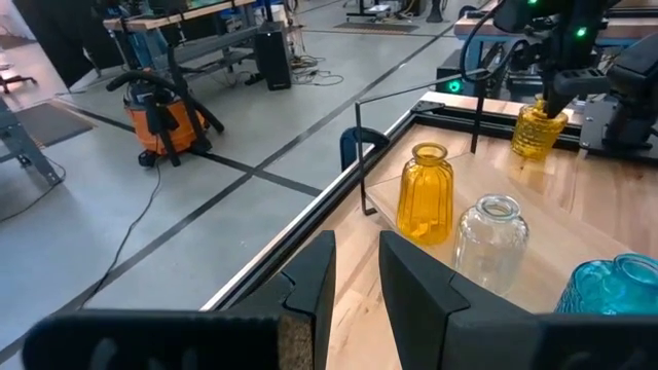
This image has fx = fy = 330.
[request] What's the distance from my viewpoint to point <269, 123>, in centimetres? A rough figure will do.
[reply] 286
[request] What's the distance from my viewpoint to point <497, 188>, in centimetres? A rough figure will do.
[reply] 46
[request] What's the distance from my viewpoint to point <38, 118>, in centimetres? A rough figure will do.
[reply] 347
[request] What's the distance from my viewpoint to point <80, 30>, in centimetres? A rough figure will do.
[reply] 396
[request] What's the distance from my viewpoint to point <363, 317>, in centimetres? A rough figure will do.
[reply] 37
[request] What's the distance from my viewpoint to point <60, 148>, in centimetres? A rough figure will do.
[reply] 286
